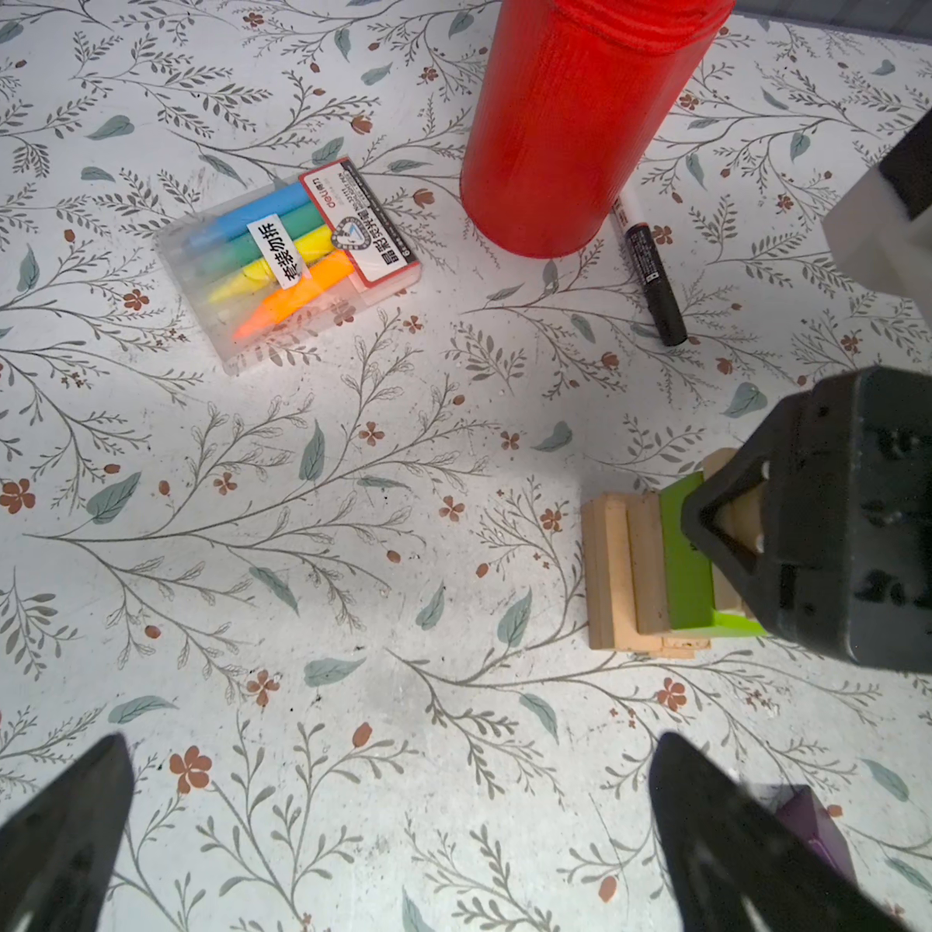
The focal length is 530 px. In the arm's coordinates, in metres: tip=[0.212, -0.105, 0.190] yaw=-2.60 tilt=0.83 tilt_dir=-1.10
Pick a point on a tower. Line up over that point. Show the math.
Tower: pixel (633, 574)
Going straight down, the gripper lands at: (358, 711)
Gap right in the image: about 0.136 m
Gap up in the image: about 0.059 m
Image right, in the arm's axes = (cos(yaw), sin(yaw)) = (cos(-2.60), sin(-2.60)) = (-0.857, -0.516)
Image up, in the arm's axes = (-sin(yaw), cos(yaw)) = (0.516, -0.857)
Move = gap right * image right + gap up * image up = 0.136 * (-0.857, -0.516) + 0.059 * (0.516, -0.857) = (-0.086, -0.121) m
Target = tip + move = (0.212, -0.105) + (-0.086, -0.121) = (0.126, -0.226) m
Length of the move = sqrt((-0.086)^2 + (-0.121)^2) = 0.148 m
Lined up already (within 0.02 m)? 0.148 >= 0.02, so no
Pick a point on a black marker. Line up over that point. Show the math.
Black marker: pixel (648, 276)
Going straight down, the gripper lands at: (358, 711)
Gap right in the image: about 0.188 m
Gap up in the image: about 0.246 m
Image right, in the arm's axes = (cos(yaw), sin(yaw)) = (cos(-2.60), sin(-2.60)) = (-0.857, -0.516)
Image up, in the arm's axes = (-sin(yaw), cos(yaw)) = (0.516, -0.857)
Move = gap right * image right + gap up * image up = 0.188 * (-0.857, -0.516) + 0.246 * (0.516, -0.857) = (-0.034, -0.308) m
Target = tip + move = (0.212, -0.105) + (-0.034, -0.308) = (0.178, -0.413) m
Length of the move = sqrt((-0.034)^2 + (-0.308)^2) = 0.310 m
Lined up already (within 0.02 m)? 0.310 >= 0.02, so no
